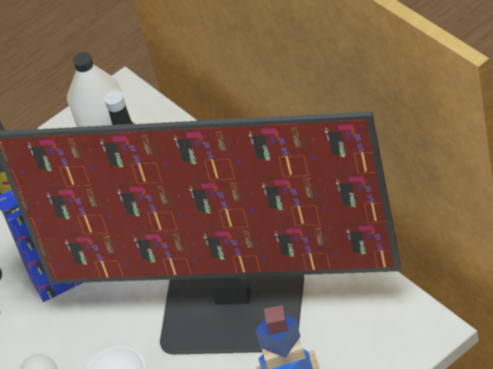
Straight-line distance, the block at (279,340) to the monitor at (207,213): 0.22 m.
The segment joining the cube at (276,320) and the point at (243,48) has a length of 0.56 m.
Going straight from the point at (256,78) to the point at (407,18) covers 0.57 m.
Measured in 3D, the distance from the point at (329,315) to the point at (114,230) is 0.37 m.
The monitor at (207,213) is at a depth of 2.78 m.
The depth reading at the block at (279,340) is 2.71 m.
